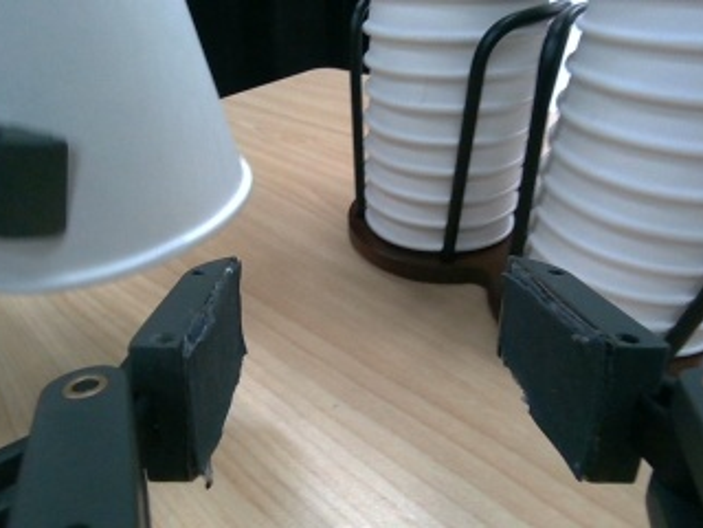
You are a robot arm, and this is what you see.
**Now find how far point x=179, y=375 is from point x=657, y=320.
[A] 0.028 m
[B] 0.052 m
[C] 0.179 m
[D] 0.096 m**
[C] 0.179 m

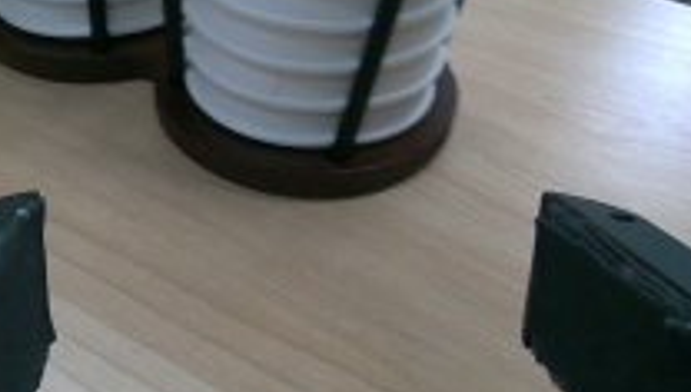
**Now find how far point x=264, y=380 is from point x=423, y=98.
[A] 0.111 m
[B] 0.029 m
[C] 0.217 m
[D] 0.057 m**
[A] 0.111 m

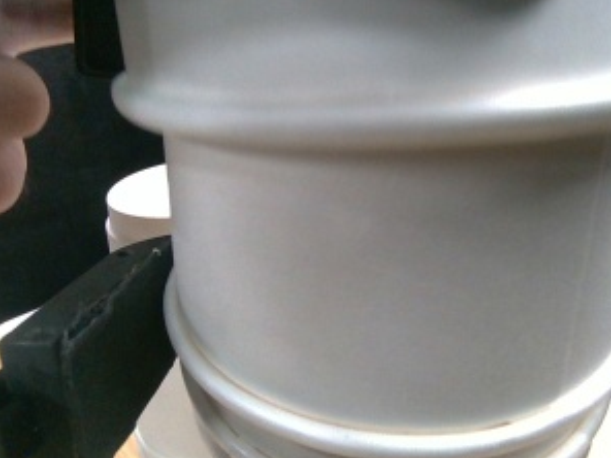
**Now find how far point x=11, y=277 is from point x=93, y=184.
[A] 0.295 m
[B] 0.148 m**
[A] 0.295 m

